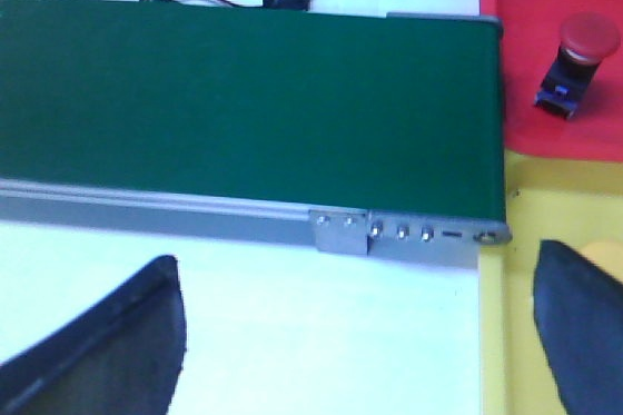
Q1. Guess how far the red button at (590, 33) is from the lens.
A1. It's roughly 0.355 m from the lens.

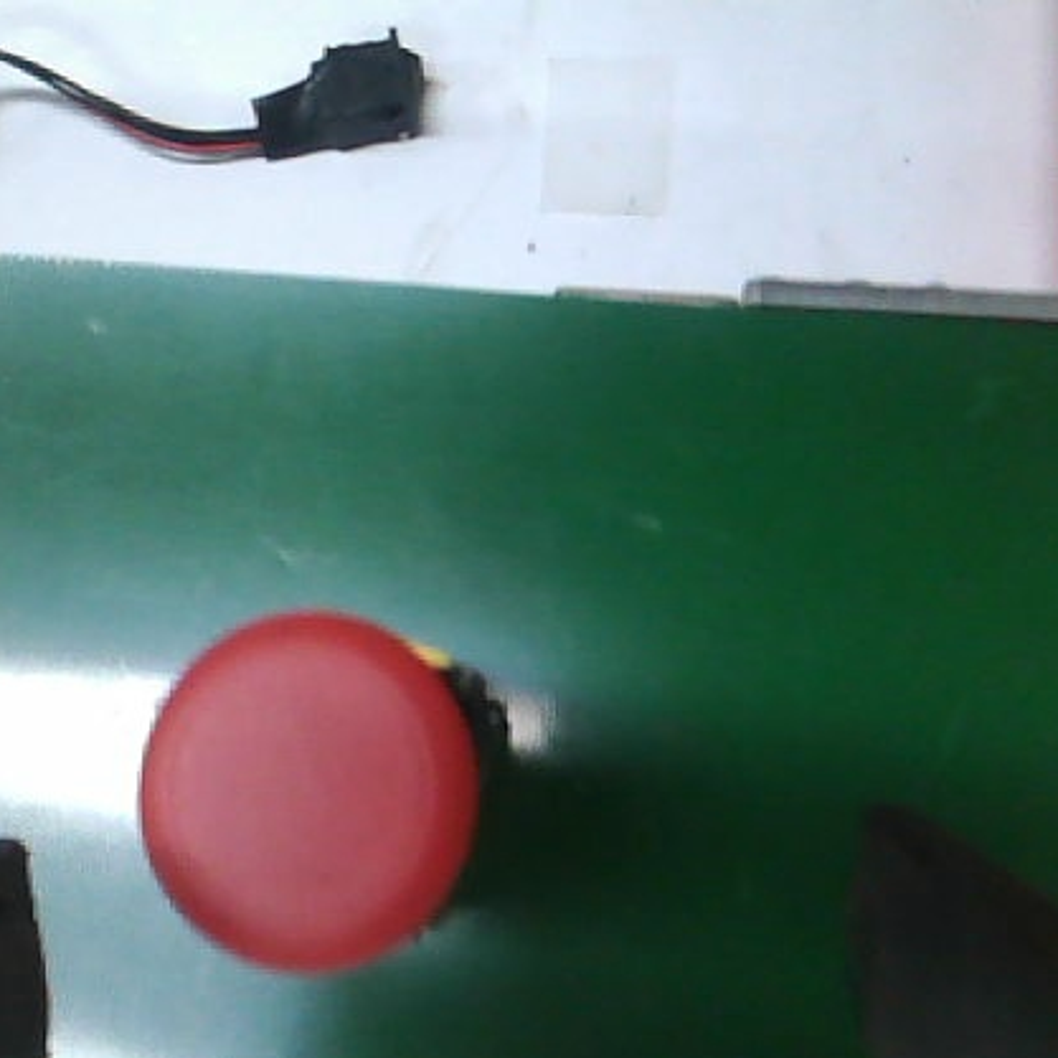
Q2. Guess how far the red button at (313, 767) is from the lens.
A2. It's roughly 0.113 m from the lens.

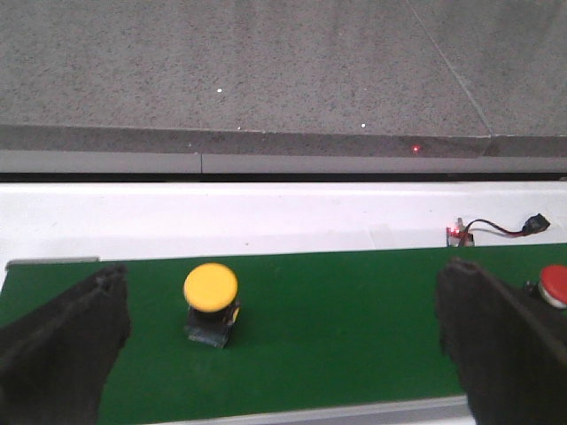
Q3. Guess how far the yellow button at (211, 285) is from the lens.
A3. It's roughly 0.315 m from the lens.

